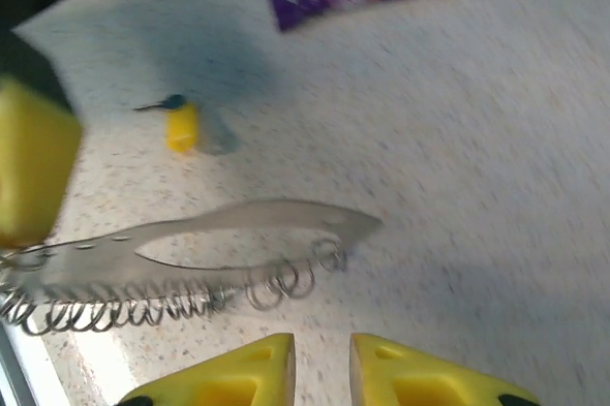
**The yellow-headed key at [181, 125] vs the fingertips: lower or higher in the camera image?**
The yellow-headed key at [181, 125] is higher in the camera image.

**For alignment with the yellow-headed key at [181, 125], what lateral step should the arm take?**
Roughly 0.100 m left for the yellow-headed key at [181, 125].

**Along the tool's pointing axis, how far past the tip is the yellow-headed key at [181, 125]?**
Something like 0.217 m.

